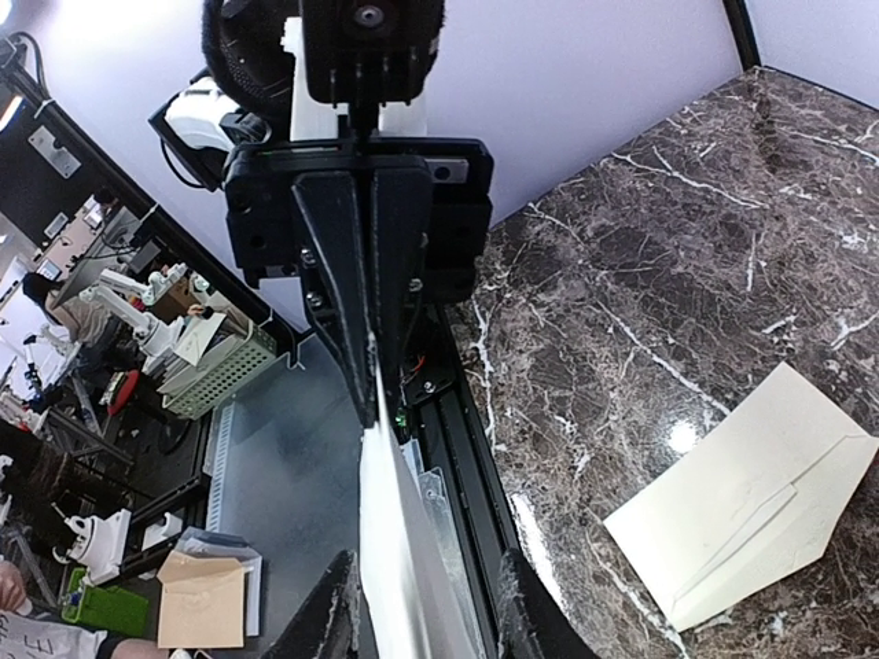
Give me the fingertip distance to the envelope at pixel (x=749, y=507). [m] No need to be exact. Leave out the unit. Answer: 0.33
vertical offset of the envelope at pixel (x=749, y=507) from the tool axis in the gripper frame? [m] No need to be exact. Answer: down 0.16
